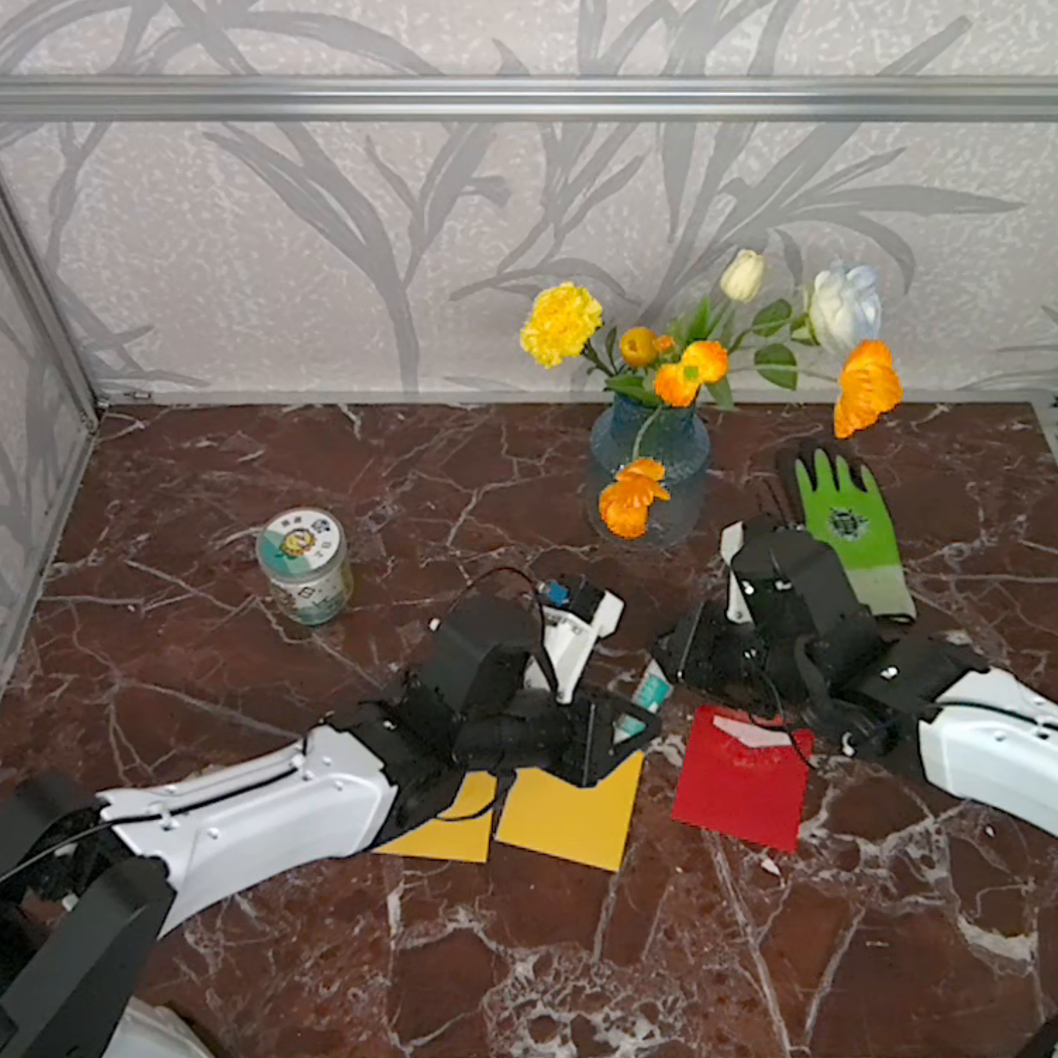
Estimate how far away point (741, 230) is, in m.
1.11
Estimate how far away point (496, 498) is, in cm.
114.8
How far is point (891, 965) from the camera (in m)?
0.83
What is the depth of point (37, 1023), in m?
0.43
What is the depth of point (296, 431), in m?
1.21
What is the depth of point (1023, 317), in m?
1.20
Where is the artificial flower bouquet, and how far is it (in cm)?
(838, 333), 83.2 cm
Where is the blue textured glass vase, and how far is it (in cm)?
(675, 437), 101.4 cm
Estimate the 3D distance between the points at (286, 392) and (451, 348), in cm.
21.6
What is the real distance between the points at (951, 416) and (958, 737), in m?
0.74
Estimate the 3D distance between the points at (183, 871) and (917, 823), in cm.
66.5
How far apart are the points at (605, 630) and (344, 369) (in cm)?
60.0
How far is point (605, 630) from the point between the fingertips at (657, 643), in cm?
9.2
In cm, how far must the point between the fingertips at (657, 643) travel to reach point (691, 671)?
10.9
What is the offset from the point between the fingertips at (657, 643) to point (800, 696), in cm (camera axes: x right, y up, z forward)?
7.3, -0.9, -17.7
